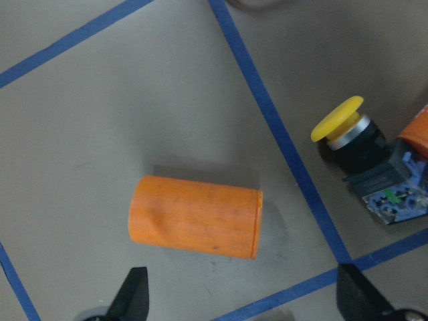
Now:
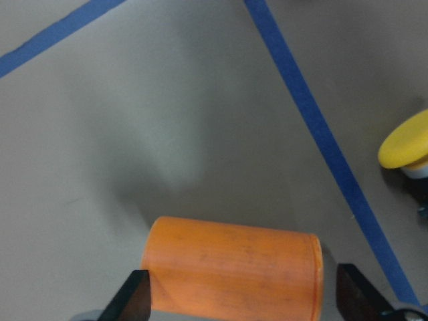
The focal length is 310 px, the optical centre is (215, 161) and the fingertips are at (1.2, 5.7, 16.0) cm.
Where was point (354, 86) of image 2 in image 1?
[298, 83]
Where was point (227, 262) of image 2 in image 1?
[194, 202]
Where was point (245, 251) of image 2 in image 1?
[207, 196]
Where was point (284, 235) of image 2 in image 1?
[238, 187]
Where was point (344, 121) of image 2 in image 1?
[289, 109]
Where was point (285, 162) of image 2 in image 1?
[245, 139]
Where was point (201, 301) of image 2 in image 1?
[174, 231]
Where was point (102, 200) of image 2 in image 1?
[104, 165]
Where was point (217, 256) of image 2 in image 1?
[187, 199]
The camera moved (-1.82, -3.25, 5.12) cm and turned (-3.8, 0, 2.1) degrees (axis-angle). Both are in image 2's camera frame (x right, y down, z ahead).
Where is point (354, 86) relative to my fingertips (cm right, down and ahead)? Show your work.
Same point in image 1: (298, 83)
Lens distortion: small
Corrected for the turn = (298, 83) rotated by (3.8, 0, -2.1) degrees = (296, 58)
Shift in x = 296 - 354 = -58 px
Pixels from centre = 296 - 215 = 81 px
Depth = (focal length · move right - pixels from centre · move ahead) / shift = (310 · (-1.82) - 81 · 5.12) / (-58) = (-564.2 - 414.72) / (-58) = -978.92 / (-58) = 16.9 cm
Right of the camera = (x - centre x) · depth / focal length = (354 - 215) · 16.9 / 310 = 7.6 cm
Down from the camera = (y - centre y) · depth / focal length = (86 - 161) · 16.9 / 310 = -4.1 cm
From the fingertips = (right, down, depth) - fingertips = (7.6, -4.1, 16.9) - (1.2, 5.7, 16.0) = (6.4, -9.8, 0.9) cm
Between the fingers? no
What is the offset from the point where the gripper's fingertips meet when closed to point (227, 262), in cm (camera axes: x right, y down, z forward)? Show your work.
Same point in image 1: (194, 202)
Lens distortion: small
Corrected for the turn = (194, 202) rotated by (3.8, 0, -2.1) degrees = (195, 182)
Shift in y = 182 - 262 = -80 px
Pixels from centre = 182 - 161 = 21 px
Depth = (focal length · move down - pixels from centre · move ahead) / shift = (310 · (-3.25) - 21 · 5.12) / (-80) = (-1007.5 - 107.52) / (-80) = -1115.02 / (-80) = 13.9 cm
Right of the camera = (x - centre x) · depth / focal length = (227 - 215) · 13.9 / 310 = 0.5 cm
Down from the camera = (y - centre y) · depth / focal length = (262 - 161) · 13.9 / 310 = 4.5 cm
From the fingertips = (right, down, depth) - fingertips = (0.5, 4.5, 13.9) - (1.2, 5.7, 16.0) = (-0.7, -1.2, -2.1) cm
Between the fingers? maybe
